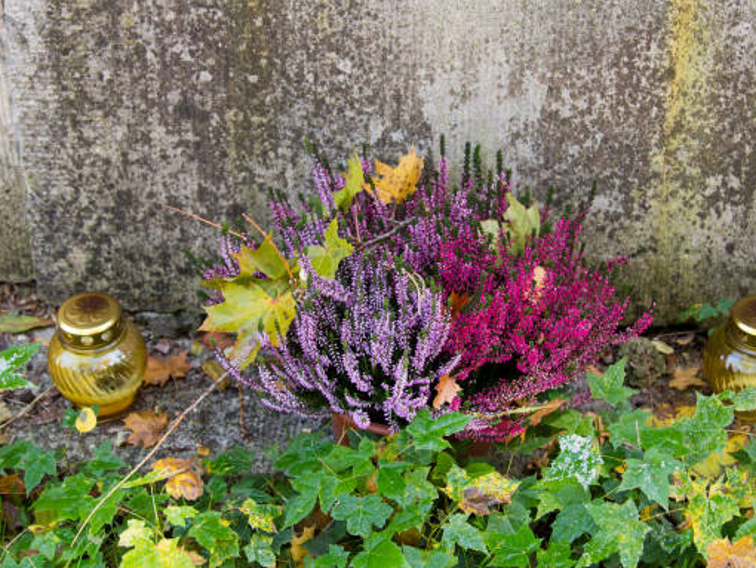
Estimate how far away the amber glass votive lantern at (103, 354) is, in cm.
242.2
